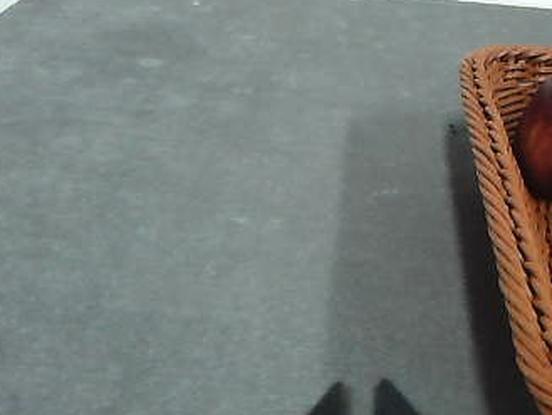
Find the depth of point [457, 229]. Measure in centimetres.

37.2 centimetres, roughly.

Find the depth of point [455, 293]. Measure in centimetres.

32.9 centimetres, roughly.

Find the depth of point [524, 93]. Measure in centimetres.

41.4 centimetres, roughly.

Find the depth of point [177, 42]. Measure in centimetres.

58.0 centimetres, roughly.

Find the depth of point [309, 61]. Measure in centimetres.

55.7 centimetres, roughly.

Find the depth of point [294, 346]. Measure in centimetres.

30.0 centimetres, roughly.

